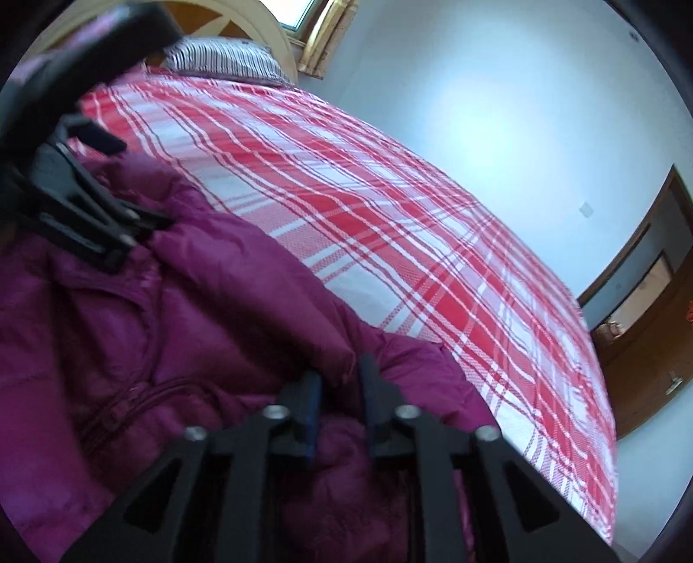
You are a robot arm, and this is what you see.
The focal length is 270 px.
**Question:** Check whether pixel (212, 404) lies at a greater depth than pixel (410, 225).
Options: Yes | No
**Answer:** No

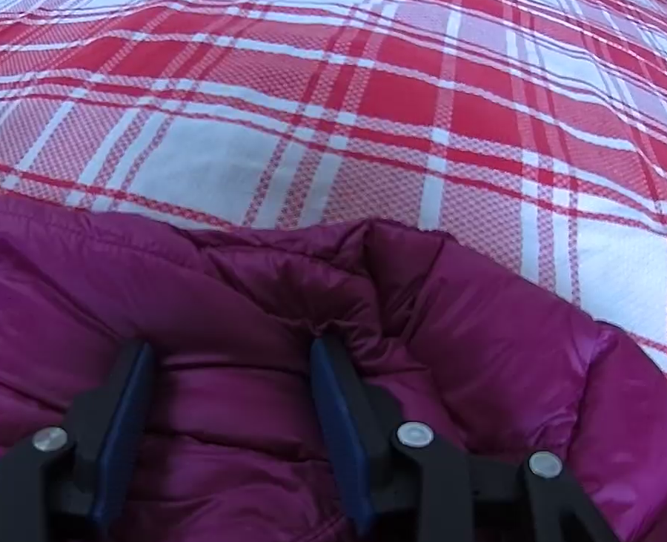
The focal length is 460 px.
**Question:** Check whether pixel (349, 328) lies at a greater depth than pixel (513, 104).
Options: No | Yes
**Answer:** No

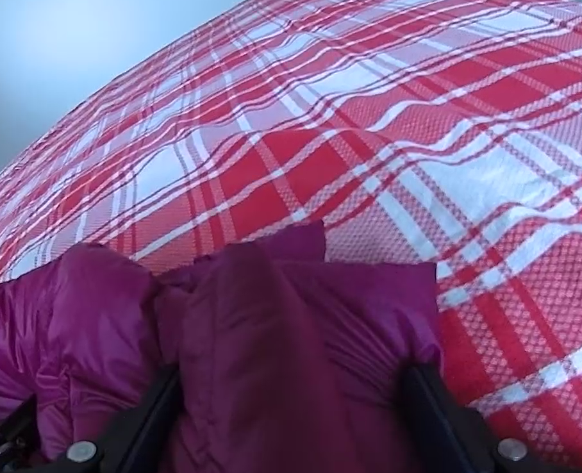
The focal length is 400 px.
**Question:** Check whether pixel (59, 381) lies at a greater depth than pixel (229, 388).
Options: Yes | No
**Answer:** Yes

